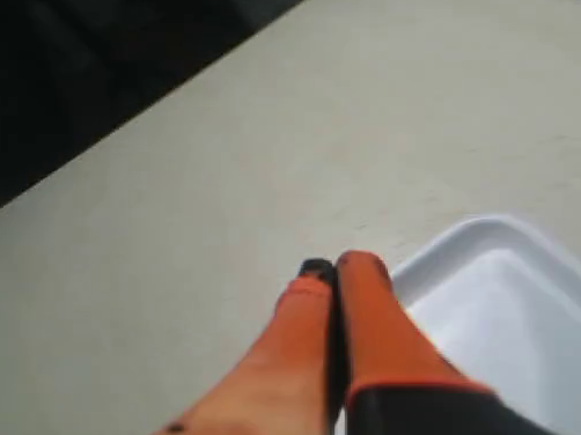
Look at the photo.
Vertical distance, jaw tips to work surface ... 15.9 cm.
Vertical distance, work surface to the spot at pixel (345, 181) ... 0.0 cm.
